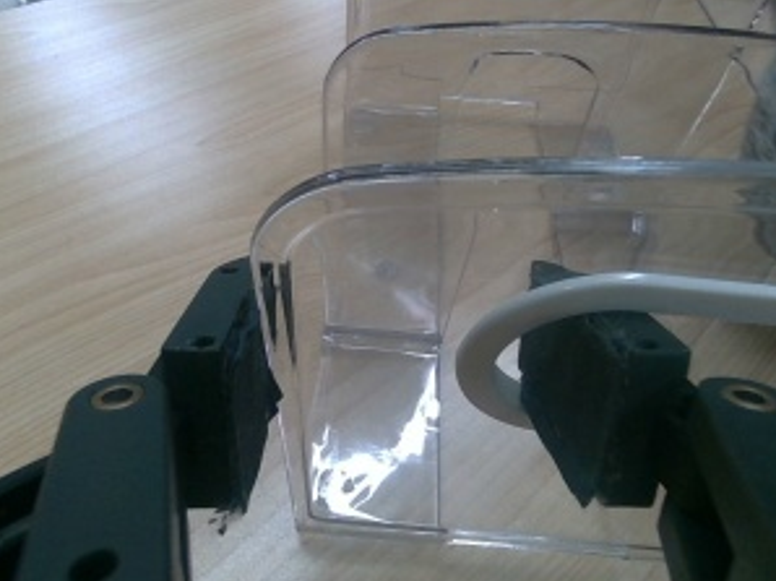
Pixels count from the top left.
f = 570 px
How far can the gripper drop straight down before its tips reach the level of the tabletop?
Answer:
10.6 centimetres
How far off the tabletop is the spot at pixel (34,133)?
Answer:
0.0 centimetres
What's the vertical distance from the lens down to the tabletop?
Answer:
18.9 centimetres
